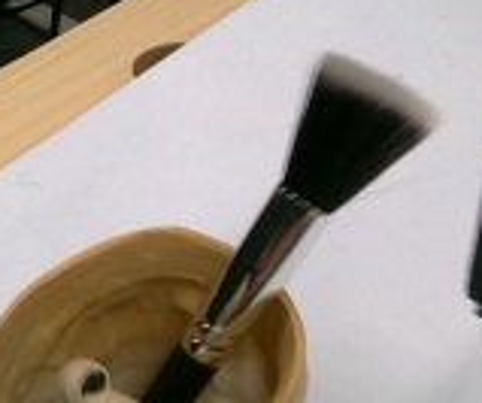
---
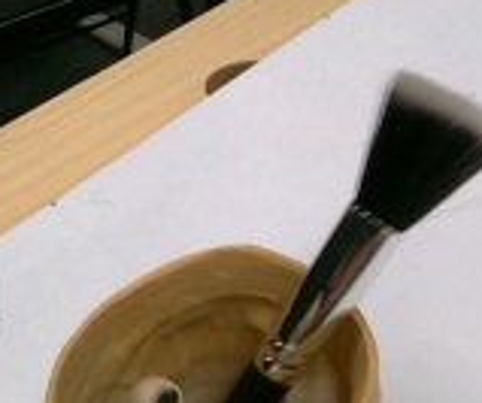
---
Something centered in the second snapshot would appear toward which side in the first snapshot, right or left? left
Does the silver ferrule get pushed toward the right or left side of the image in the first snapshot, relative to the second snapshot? left
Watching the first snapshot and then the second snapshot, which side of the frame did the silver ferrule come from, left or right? left
